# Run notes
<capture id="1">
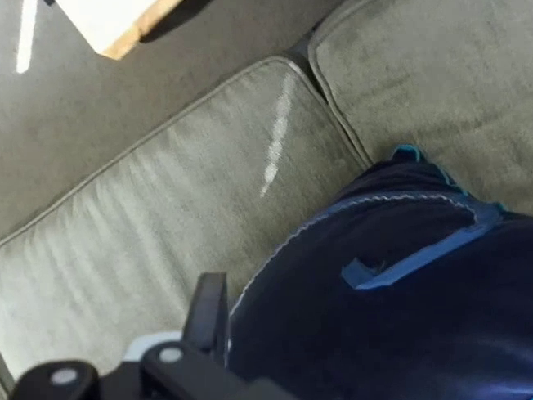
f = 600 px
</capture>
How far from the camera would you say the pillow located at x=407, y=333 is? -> 344 mm.
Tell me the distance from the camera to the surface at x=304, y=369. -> 388 mm.
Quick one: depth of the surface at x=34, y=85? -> 1296 mm.
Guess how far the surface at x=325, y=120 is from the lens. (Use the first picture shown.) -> 698 mm.
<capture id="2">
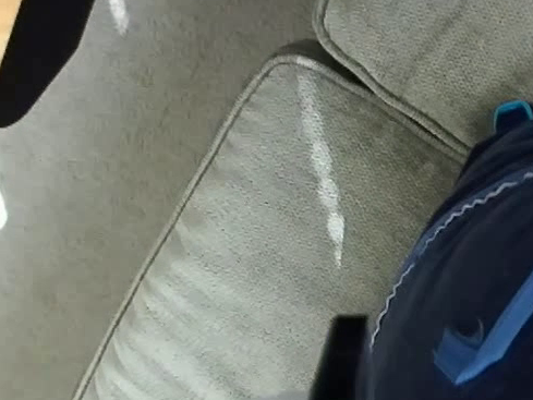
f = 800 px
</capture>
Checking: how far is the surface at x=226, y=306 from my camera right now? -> 657 mm.
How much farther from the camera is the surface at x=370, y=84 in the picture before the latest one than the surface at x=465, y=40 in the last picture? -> 122 mm.
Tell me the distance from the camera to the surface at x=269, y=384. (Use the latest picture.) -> 645 mm.
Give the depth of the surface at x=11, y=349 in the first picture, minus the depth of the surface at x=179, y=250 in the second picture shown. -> 139 mm.
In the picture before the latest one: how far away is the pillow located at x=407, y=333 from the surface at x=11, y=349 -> 654 mm.
